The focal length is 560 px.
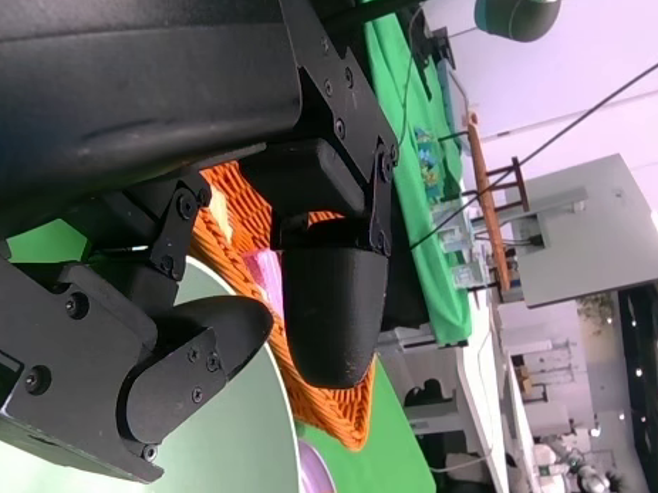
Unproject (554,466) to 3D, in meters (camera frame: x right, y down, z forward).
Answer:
(1.122, 1.093, 2.716)

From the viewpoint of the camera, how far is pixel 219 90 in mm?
77

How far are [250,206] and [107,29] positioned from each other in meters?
0.415

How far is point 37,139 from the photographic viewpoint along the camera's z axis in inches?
2.30

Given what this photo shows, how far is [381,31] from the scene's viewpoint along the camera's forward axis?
0.929 m

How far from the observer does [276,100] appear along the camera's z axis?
87 millimetres

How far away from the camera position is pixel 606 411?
5401 millimetres

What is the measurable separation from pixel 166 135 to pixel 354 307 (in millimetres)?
76

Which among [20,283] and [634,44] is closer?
[20,283]

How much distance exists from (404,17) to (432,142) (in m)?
0.251

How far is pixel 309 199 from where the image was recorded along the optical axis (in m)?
0.124

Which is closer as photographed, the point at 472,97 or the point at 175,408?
the point at 175,408

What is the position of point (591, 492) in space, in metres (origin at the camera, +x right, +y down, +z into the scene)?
(1.069, 0.999, 2.216)

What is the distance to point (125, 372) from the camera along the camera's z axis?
9.6 centimetres

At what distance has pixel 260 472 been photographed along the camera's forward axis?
11.76 inches

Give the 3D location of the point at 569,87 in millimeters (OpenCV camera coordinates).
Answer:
(852, -564, 2028)

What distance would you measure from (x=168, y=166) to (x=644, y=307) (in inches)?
230.35

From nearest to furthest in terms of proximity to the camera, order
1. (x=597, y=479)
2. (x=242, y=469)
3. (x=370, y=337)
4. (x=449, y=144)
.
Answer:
(x=370, y=337) < (x=242, y=469) < (x=449, y=144) < (x=597, y=479)

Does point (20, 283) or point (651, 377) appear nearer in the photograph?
point (20, 283)

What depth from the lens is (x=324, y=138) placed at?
11.7 cm

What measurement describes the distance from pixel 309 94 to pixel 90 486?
0.830 ft

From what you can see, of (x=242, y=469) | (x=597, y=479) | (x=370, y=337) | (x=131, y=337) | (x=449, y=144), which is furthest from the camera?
(x=597, y=479)

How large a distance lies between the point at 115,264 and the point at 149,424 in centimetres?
4.6
